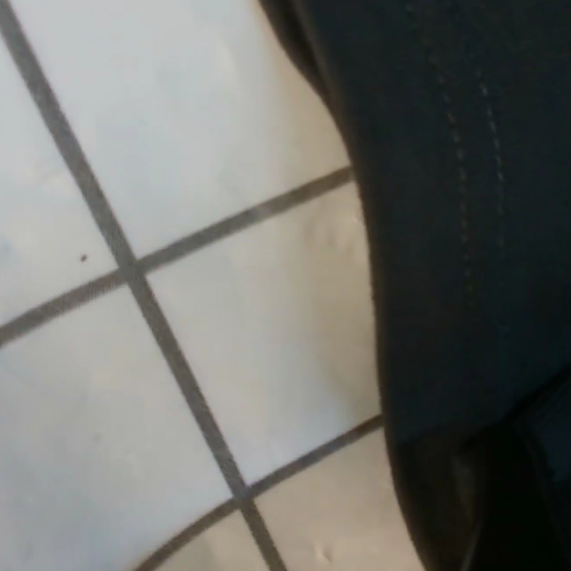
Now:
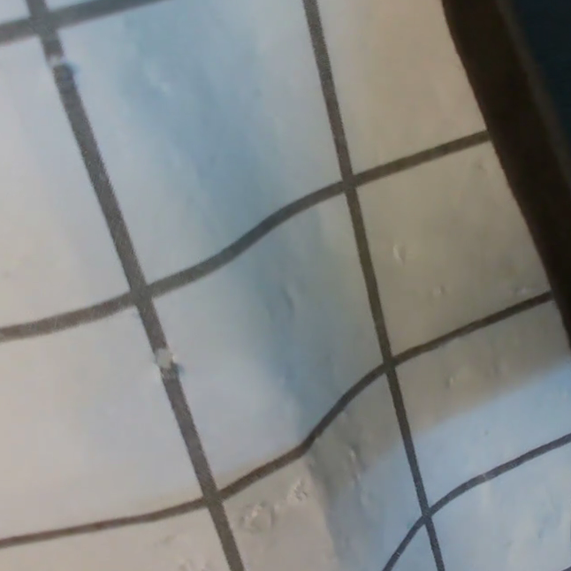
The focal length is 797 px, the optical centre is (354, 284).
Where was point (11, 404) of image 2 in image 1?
out of view
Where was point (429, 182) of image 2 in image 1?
[317, 486]
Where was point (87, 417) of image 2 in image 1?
out of view
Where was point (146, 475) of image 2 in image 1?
out of view
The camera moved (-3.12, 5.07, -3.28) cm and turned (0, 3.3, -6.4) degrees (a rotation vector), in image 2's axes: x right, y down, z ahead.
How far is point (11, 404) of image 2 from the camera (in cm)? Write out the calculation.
Same point in image 1: out of view, so can't triangulate
Depth ≈ 13.9 cm
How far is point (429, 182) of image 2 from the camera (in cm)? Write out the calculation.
Same point in image 1: (317, 486)
Lens distortion: small
With the camera's turn undone = (317, 486) rotated by (0, -3.3, 6.4) degrees = (248, 479)
Shift in y = 479 - 182 = 297 px
Pixels from centre = 479 - 284 = 195 px
Depth = (focal length × move down - pixels from centre × move ahead) / shift = (797 × 5.07 - 195 × (-3.28)) / 297 = (4040.79 - (-639.6)) / 297 = 4680.39 / 297 = 15.8 cm
